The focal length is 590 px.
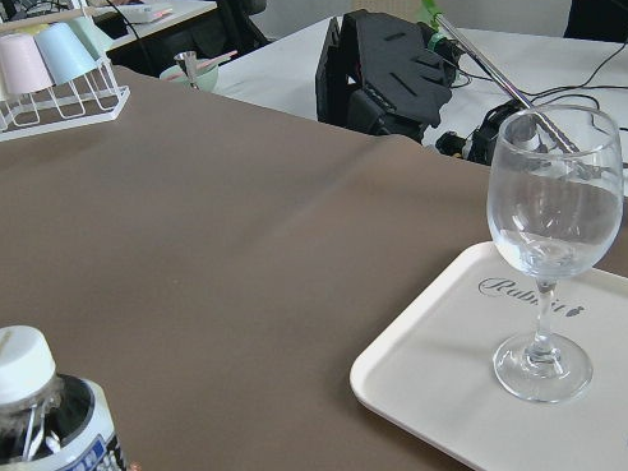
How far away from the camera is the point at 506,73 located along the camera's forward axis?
46.34 inches

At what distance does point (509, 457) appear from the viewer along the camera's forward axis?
15.10 inches

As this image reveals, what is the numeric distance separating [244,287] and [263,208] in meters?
0.14

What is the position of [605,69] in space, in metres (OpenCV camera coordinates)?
(0.554, -0.315, 1.113)

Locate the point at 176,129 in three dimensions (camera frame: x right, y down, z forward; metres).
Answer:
(-0.220, -0.170, 0.954)

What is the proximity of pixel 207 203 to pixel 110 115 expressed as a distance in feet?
1.37

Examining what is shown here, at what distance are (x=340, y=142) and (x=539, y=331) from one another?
452 mm

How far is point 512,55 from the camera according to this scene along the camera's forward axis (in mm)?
1247

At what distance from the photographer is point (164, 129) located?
0.96 m

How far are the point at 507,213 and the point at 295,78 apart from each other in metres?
1.07

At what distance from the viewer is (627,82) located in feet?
3.45

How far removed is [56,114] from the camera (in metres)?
1.10

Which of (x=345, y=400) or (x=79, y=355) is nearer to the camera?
(x=345, y=400)

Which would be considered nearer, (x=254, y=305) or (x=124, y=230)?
(x=254, y=305)

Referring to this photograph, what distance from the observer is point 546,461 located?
37.6 centimetres

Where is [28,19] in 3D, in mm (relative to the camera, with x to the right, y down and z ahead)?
(-479, -363, 1007)

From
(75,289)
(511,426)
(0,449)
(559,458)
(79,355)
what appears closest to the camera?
(0,449)

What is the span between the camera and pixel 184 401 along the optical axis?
1.568 feet

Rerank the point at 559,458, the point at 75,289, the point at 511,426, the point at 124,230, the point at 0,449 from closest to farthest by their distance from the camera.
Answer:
the point at 0,449 → the point at 559,458 → the point at 511,426 → the point at 75,289 → the point at 124,230

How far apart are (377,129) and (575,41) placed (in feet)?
2.21

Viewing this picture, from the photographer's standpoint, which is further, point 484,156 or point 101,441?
point 484,156

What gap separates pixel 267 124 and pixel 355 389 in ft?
1.81

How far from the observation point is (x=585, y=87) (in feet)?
3.49
